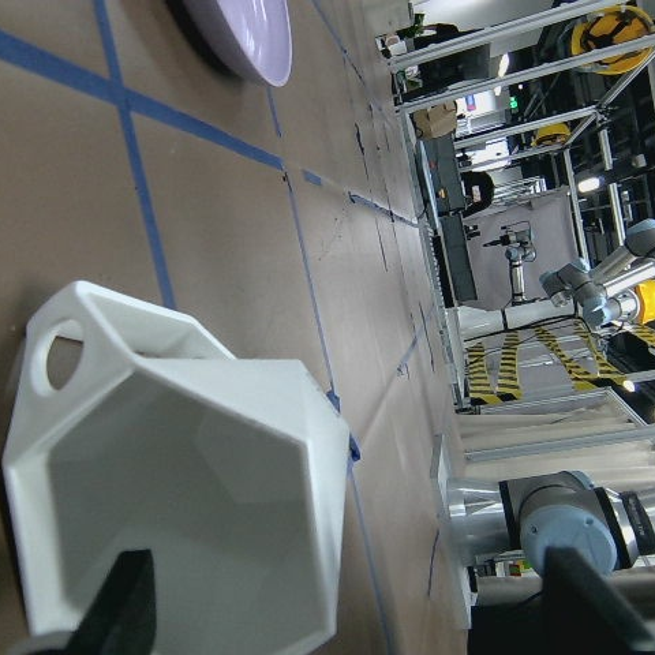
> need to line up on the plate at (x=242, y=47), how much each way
left: 44 mm; up: 188 mm
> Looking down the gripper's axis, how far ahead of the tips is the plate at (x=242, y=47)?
193 mm
